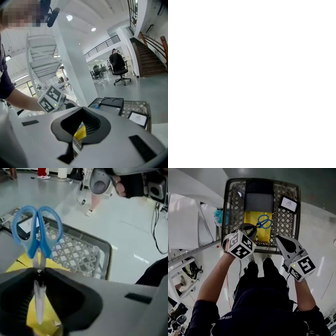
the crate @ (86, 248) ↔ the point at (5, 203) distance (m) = 1.4
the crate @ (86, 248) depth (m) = 0.5
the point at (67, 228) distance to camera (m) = 0.5
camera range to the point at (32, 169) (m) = 2.2
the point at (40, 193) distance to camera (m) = 1.4
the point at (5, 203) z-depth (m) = 0.9
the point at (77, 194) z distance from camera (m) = 2.3
